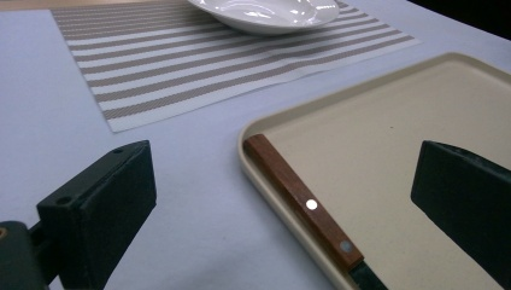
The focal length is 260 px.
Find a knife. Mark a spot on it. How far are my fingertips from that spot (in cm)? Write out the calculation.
Where the fingertips would meet: at (278, 149), depth ~ 11.2 cm
Knife: at (342, 251), depth ~ 13.0 cm
Ahead = object depth - fingertip depth = 13.0 - 11.2 = 1.8 cm
Right of the fingertips ~ 3.4 cm
Down from the fingertips ~ 5.1 cm
Total distance = sqrt(ahead**2 + right**2 + down**2) = sqrt(1.8**2 + 3.4**2 + 5.1**2) = 6.4 cm
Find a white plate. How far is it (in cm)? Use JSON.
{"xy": [245, 19], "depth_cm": 28.0}
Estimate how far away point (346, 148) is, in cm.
20.3
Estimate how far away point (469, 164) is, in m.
0.07
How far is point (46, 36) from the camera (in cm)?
25.8
